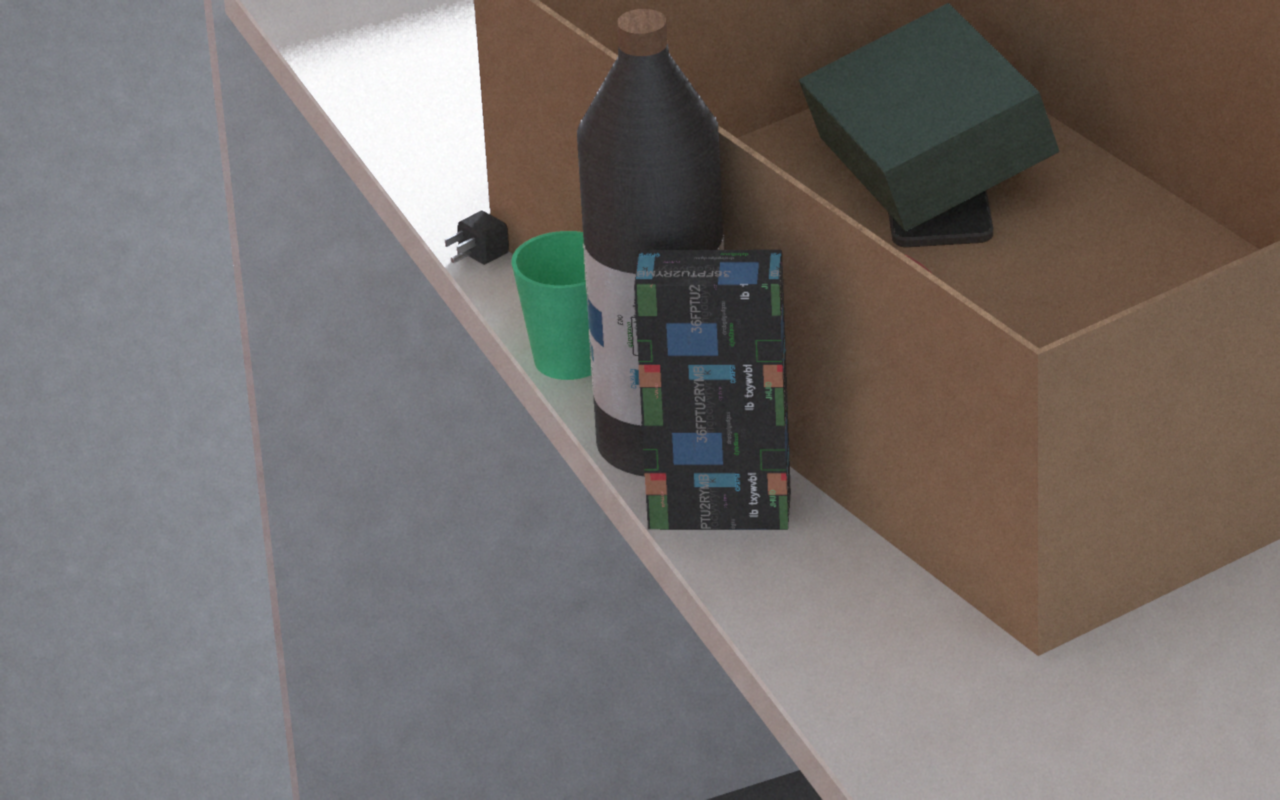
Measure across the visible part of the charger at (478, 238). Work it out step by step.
Physical size ≈ 3.8 cm
Edge pixels: (457, 250), (506, 225)
Size in the image = √((506 − 457)² + (250 − 225)²) = 55 px
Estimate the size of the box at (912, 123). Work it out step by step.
Physical size ≈ 13.9 cm
Edge pixels: (842, 160), (1016, 70)
Size in the image = √((1016 − 842)² + (160 − 70)²) = 196 px
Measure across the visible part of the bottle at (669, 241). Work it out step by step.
Physical size ≈ 8.6 cm
Edge pixels: (584, 245), (722, 239)
Size in the image = √((722 − 584)² + (245 − 239)²) = 138 px
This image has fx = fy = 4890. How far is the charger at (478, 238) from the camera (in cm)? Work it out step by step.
Distance from the camera = focal length × physical size / size in the image = 4890 × 3.8 / 55 = 337.9 cm
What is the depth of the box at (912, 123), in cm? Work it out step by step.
Distance from the camera = focal length × physical size / size in the image = 4890 × 13.9 / 196 = 346.8 cm
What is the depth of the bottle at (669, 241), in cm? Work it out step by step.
Distance from the camera = focal length × physical size / size in the image = 4890 × 8.6 / 138 = 304.7 cm
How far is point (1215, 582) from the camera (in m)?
3.005
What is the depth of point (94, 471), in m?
4.777
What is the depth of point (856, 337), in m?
2.996
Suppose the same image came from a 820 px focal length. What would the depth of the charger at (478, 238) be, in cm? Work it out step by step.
Distance from the camera = focal length × physical size / size in the image = 820 × 3.8 / 55 = 56.7 cm
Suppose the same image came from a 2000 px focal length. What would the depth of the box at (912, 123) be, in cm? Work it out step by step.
Distance from the camera = focal length × physical size / size in the image = 2000 × 13.9 / 196 = 141.8 cm
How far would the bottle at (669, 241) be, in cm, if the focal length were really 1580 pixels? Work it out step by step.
Distance from the camera = focal length × physical size / size in the image = 1580 × 8.6 / 138 = 98.5 cm
